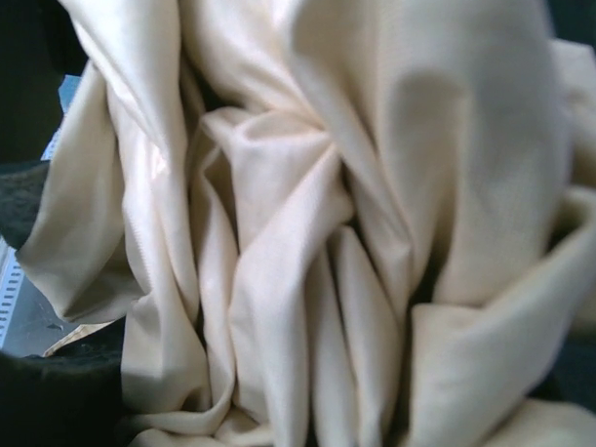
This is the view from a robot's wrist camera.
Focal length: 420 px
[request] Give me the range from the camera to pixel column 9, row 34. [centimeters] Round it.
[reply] 7 cm
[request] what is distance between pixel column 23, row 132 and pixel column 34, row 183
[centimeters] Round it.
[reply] 2 cm
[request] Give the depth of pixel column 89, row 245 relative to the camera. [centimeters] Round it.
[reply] 8 cm
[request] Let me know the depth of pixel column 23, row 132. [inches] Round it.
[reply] 3 in
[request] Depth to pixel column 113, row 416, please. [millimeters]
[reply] 60 mm
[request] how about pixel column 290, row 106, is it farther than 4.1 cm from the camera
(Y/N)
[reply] Y
